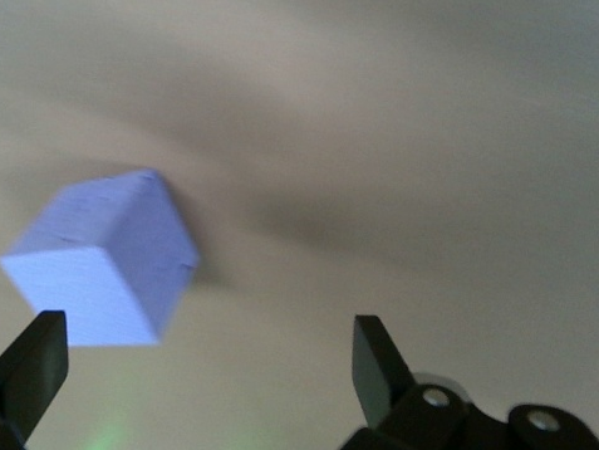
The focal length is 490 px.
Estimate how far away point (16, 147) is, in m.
0.267
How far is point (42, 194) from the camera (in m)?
0.281
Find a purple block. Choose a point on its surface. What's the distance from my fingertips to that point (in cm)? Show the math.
Where the fingertips would meet: pixel (210, 340), depth ≈ 16.4 cm
Purple block: pixel (107, 257), depth ≈ 20.5 cm
Ahead = object depth − fingertip depth = 20.5 − 16.4 = 4.1 cm
Right of the fingertips ≈ -4.6 cm
Down from the fingertips ≈ -2.0 cm
Total distance = √(ahead² + right² + down²) = √(4.1² + (-4.6)² + (-2.0)²) = 6.5 cm
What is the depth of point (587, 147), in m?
0.193
